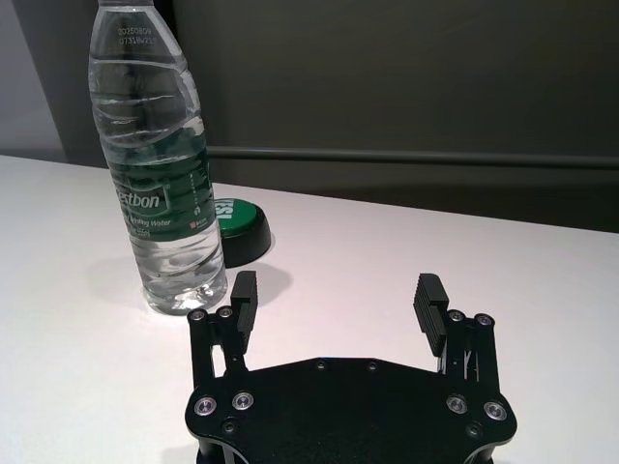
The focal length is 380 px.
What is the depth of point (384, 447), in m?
0.091
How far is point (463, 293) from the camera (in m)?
0.304
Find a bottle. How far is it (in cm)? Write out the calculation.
Location: (160, 164)
Edge pixels: (108, 164), (206, 144)
Apparent size = sqrt((206 - 108)**2 + (164 - 144)**2) = 100 px
Real size ~ 5.9 cm
Depth = focal length * real size / apparent size = 380 * 5.9 / 100 = 22.4 cm
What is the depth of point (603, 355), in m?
0.248
